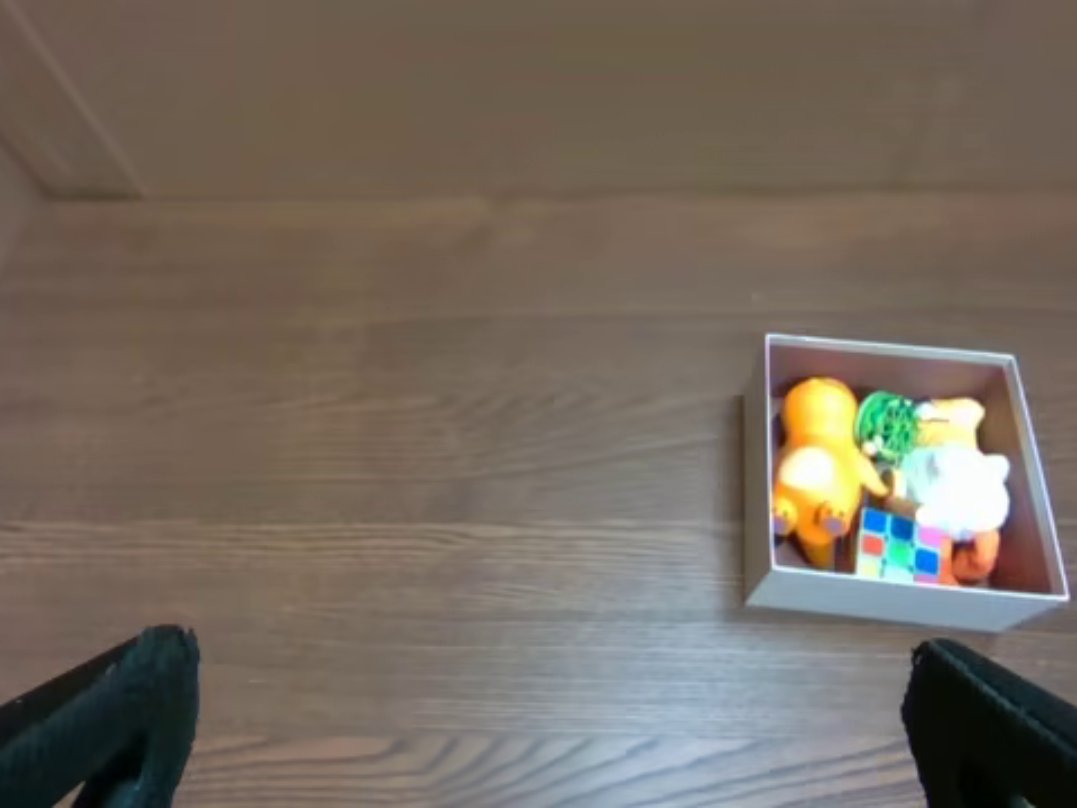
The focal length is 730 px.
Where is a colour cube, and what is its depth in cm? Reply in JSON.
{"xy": [900, 546], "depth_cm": 52.1}
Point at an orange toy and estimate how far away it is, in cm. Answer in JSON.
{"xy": [826, 472], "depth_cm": 53.7}
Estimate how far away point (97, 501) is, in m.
0.612
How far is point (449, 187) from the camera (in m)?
0.777
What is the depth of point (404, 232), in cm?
75.7
